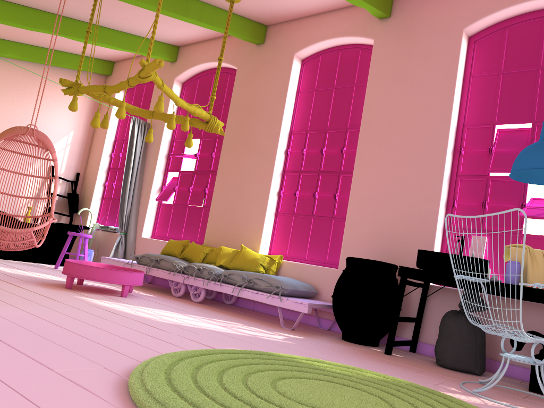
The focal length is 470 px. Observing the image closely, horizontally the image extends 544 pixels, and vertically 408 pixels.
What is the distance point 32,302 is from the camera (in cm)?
377

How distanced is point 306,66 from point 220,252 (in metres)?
2.93

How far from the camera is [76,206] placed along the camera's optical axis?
29.8 ft

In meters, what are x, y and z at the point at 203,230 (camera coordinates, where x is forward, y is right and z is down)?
(7.37, -1.08, 0.33)

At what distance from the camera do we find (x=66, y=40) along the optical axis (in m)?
7.99

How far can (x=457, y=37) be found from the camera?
5201 millimetres

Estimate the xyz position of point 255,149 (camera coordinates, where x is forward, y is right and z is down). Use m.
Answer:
(6.73, -0.23, -0.86)

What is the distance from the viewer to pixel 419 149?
521 cm

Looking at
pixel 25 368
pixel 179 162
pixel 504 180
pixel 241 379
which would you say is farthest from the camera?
pixel 179 162

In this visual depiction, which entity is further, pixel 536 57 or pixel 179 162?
pixel 179 162

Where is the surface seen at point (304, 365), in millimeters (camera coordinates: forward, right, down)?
(2866, 199, 948)

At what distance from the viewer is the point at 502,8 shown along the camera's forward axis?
497 centimetres

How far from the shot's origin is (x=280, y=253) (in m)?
6.37

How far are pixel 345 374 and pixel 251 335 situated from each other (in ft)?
4.42

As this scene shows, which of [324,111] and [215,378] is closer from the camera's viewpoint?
[215,378]

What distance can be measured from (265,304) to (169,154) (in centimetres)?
351

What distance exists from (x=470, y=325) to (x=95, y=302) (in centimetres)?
337

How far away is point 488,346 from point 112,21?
6485mm

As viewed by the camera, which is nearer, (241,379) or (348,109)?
(241,379)

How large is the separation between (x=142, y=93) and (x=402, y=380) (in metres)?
7.81

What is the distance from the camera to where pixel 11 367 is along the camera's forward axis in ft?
6.56

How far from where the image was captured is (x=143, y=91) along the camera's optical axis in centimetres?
917

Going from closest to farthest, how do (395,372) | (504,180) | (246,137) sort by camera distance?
(395,372) < (504,180) < (246,137)
